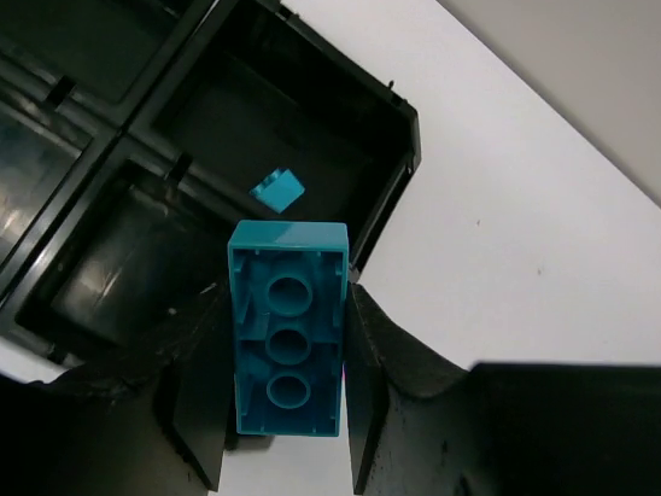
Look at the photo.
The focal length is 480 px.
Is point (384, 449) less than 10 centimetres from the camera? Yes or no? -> Yes.
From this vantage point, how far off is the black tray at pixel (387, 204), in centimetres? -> 34.9 centimetres, roughly.
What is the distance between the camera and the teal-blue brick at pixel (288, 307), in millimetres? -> Its depth is about 135 millimetres.
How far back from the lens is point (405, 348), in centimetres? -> It's 9.2 centimetres away.
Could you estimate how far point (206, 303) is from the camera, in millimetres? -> Roughly 119 millimetres.
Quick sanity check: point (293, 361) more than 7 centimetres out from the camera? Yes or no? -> Yes.
